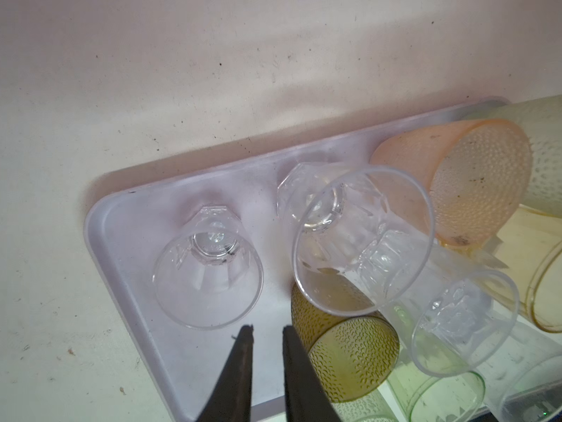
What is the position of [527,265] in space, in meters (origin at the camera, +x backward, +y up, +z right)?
(-0.178, -0.036, 0.172)

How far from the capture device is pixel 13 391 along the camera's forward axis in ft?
0.676

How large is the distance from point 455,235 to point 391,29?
5.98 inches

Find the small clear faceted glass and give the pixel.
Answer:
[207,268]

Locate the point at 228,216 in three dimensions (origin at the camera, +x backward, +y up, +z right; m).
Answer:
(-0.199, -0.004, -0.046)

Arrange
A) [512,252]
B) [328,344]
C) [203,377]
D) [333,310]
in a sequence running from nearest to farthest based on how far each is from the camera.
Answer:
[333,310], [328,344], [512,252], [203,377]

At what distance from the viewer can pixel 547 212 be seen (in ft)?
0.574

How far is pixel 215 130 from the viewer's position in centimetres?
17.9

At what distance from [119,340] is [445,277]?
10.76 inches

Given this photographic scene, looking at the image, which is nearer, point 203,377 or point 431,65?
point 431,65

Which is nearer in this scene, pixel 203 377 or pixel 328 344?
pixel 328 344

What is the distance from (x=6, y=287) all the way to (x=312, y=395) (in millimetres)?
258

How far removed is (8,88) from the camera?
143 millimetres

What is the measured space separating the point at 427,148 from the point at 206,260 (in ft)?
0.600

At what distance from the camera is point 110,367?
22.1cm

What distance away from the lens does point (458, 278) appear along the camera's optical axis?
156mm

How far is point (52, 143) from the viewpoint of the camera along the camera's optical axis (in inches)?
6.18

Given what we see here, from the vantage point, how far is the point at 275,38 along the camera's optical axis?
0.170 m
